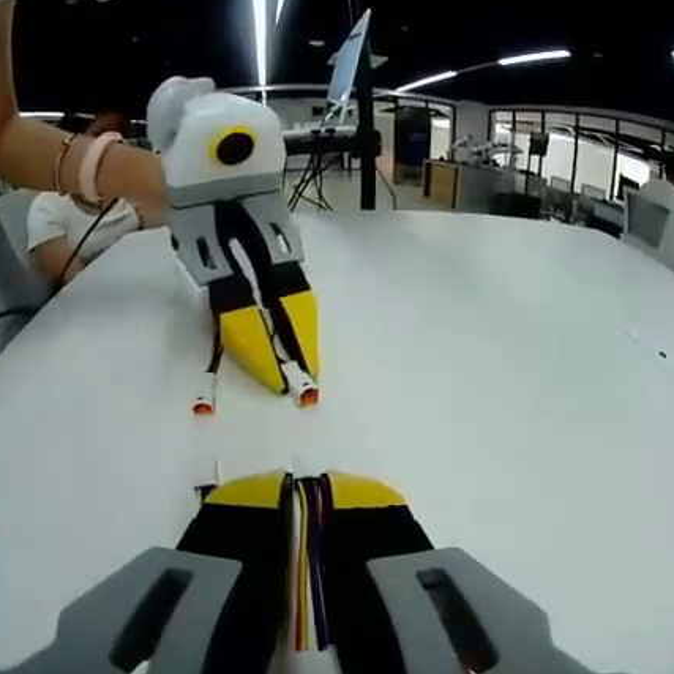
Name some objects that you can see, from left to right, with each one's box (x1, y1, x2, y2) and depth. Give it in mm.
- pink wristband: [79, 133, 123, 205]; 207 mm
- wooden cabinet: [423, 159, 461, 208]; 4369 mm
- computer monitor: [529, 131, 549, 158]; 3117 mm

